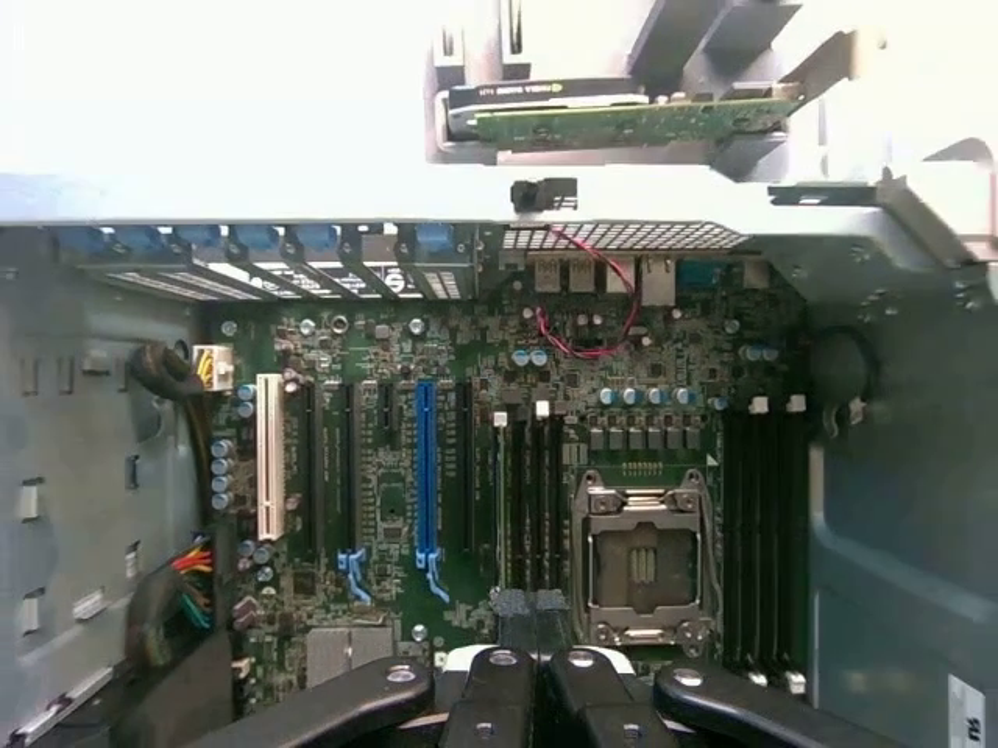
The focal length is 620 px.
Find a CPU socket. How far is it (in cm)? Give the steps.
Position in the image: (643, 544)
Opposite edges: (645, 488), (645, 644)
Apparent size = 644 - 488 = 156 px
True size ≈ 8.5 cm
Depth = focal length * true size / apparent size = 620 * 8.5 / 156 = 33.8 cm
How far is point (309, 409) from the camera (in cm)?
32.5
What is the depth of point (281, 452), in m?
0.330
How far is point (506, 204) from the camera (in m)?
0.184
